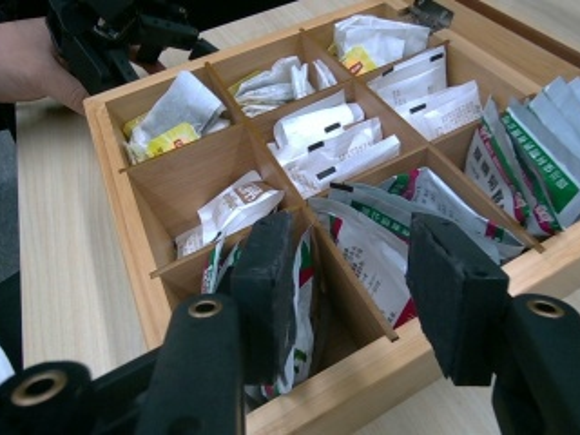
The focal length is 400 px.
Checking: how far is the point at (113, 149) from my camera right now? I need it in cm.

The point at (113, 149) sits about 22.1 centimeters away.

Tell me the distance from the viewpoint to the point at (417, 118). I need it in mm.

Somewhere near 222 millimeters.

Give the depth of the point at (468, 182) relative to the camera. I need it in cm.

The point at (468, 182) sits about 17.3 centimeters away.

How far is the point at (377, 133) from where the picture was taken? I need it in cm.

Maybe 22.2 centimeters.

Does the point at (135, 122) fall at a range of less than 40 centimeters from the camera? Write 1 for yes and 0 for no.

1

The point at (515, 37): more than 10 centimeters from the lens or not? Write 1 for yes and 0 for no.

1

